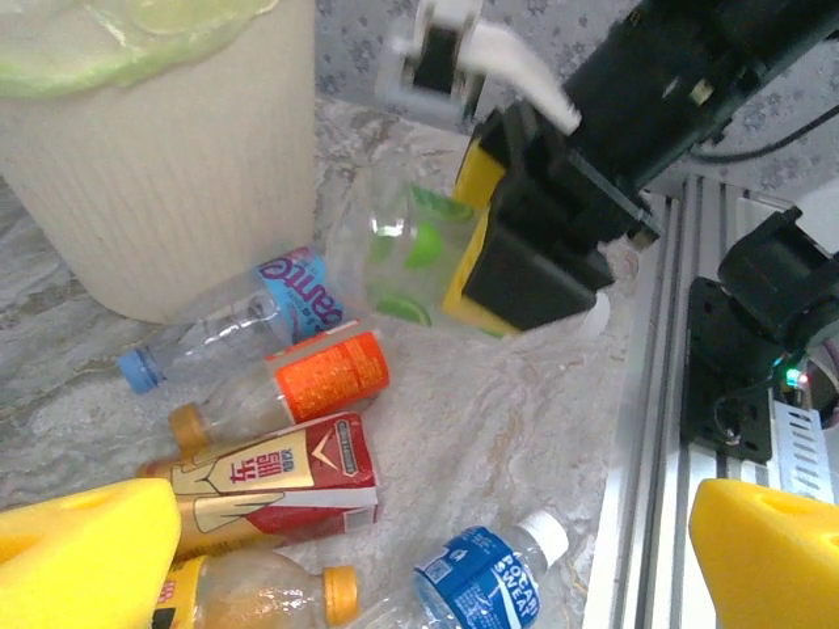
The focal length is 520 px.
Suppose a calibration error shifted a marker from the orange-labelled bottle at (320, 381) to the blue-labelled bottle at (479, 590). In which direction is the shift, left or right?
right
Of the two ends of the x-interval covering the blue-labelled bottle at (479, 590) and the orange-labelled bottle at (320, 381), which, right or left, is set by the blue-labelled bottle at (479, 590)?
right
With +z pointing forward from the camera, does the green-labelled bottle at (407, 249) have the lesser z coordinate compared with the pale-blue-labelled bottle at (295, 295)?
yes
Scanning sideways across the image, starting from which edge, right or left, would the red-labelled bottle at (282, 477) turn up later?
right
